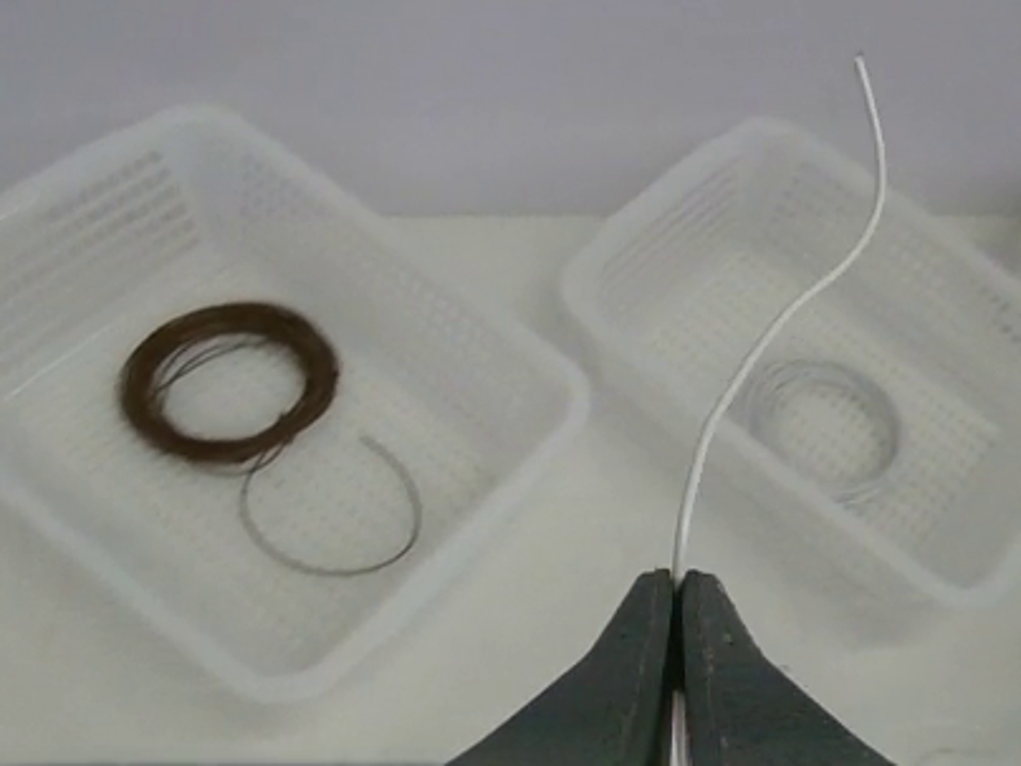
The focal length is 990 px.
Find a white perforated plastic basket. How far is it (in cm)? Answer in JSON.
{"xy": [6, 334], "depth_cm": 62.9}
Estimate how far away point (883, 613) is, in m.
0.691
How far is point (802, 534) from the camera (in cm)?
68.1
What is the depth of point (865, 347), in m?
0.796
